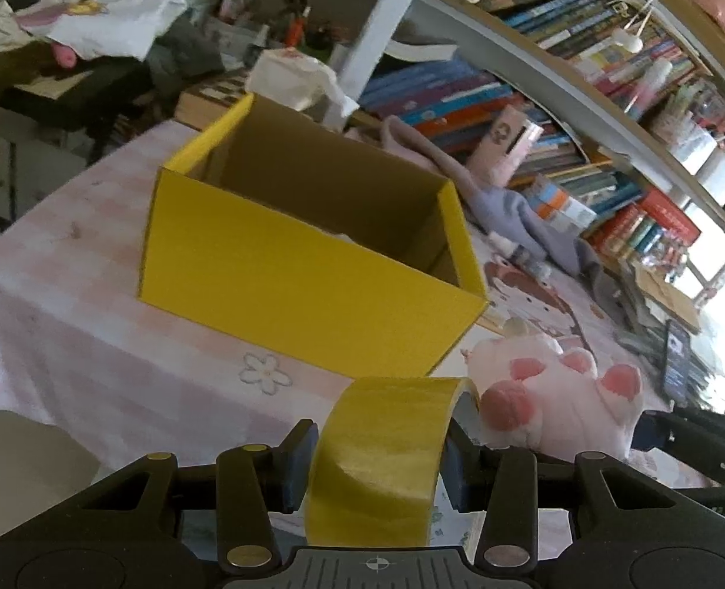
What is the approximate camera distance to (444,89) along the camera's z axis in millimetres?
778

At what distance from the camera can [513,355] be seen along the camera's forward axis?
0.202 meters

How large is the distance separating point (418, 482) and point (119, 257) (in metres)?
0.327

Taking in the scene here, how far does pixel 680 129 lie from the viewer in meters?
0.659

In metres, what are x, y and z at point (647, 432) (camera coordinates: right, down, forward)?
(0.152, 0.072, 0.190)

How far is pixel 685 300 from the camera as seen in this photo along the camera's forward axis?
77.4 centimetres

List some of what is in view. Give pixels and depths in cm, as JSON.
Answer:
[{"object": "tape", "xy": [378, 469], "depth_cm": 11.5}]

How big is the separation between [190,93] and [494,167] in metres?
0.539

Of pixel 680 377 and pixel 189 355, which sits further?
pixel 680 377

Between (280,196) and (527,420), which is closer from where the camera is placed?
(527,420)

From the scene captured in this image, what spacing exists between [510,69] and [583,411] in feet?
3.071

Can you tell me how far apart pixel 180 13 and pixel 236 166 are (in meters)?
0.412

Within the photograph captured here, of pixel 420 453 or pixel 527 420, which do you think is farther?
pixel 527 420

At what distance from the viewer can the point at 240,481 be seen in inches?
3.22

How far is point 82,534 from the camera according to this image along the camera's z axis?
56mm

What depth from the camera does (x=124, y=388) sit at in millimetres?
297

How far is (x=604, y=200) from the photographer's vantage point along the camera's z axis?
86.4 cm

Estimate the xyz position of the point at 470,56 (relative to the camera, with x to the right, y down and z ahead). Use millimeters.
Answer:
(238, -548, 876)
